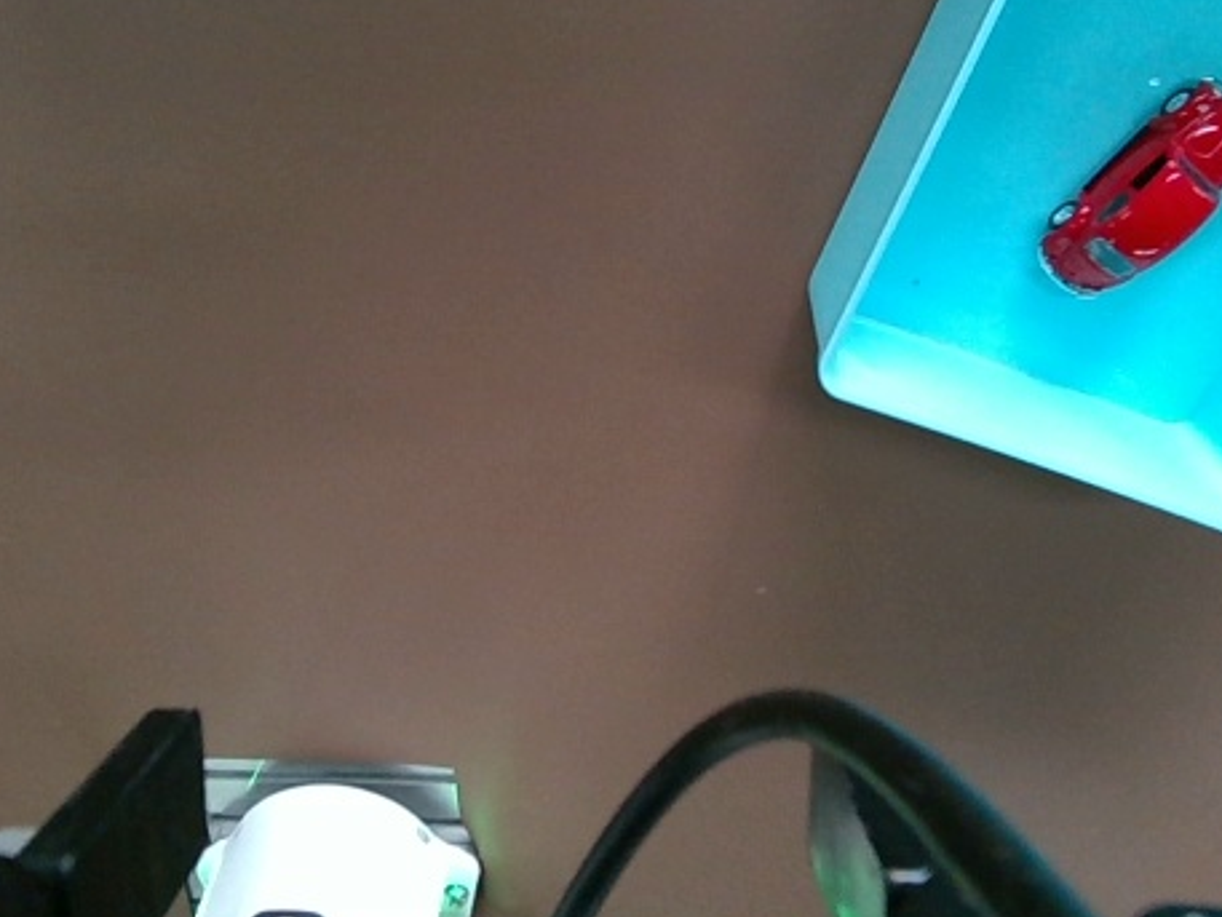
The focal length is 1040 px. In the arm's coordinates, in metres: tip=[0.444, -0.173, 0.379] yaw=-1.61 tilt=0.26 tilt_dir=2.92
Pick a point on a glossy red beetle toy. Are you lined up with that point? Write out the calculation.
Glossy red beetle toy: pixel (1156, 188)
Where the gripper would land: (588, 211)
Gap right in the picture ≈ 0.262 m
Gap up in the picture ≈ 0.013 m
Picture right, in the arm's axes = (cos(yaw), sin(yaw)) = (cos(-1.61), sin(-1.61)) = (-0.039, -0.999)
Picture up, in the arm's axes = (-sin(yaw), cos(yaw)) = (0.999, -0.039)
Move = gap right · picture right + gap up · picture up = 0.262 · (-0.039, -0.999) + 0.013 · (0.999, -0.039) = (0.003, -0.262) m
Target = tip + move = (0.444, -0.173) + (0.003, -0.262) = (0.447, -0.435) m
Distance to move = √(0.003² + (-0.262)²) = 0.262 m
Lined up (within 0.02 m)? 0.262 ≥ 0.02, so no
